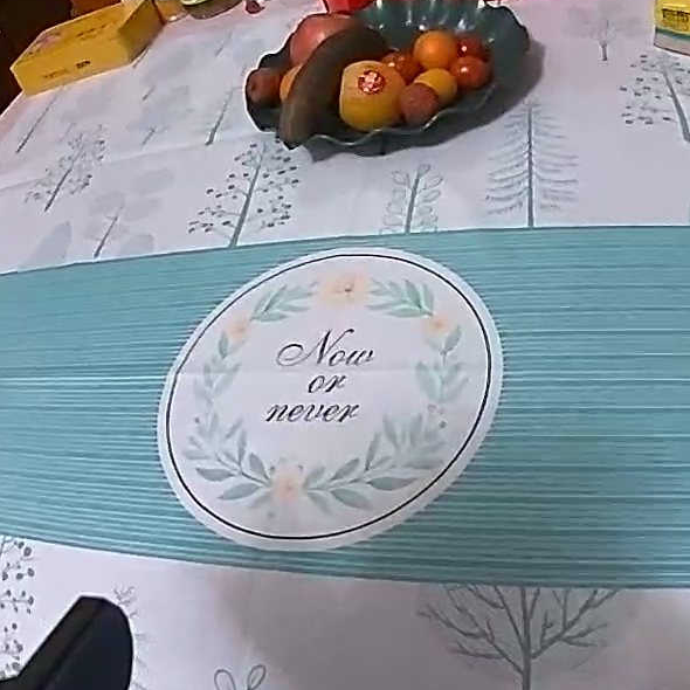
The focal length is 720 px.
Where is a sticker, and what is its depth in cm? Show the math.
Location: (335, 394)
Opposite edges: (172, 487), (487, 312)
Apparent span = sqrt((487 - 172)^2 + (487 - 312)^2) = 360 px
True span: about 20.6 cm
Depth = focal length * true span / apparent span = 720 * 20.6 / 360 = 41.2 cm
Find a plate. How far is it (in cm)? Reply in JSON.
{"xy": [400, 19], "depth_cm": 61.6}
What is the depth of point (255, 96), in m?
0.551
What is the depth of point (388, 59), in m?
0.521
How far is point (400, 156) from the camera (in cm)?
50.9
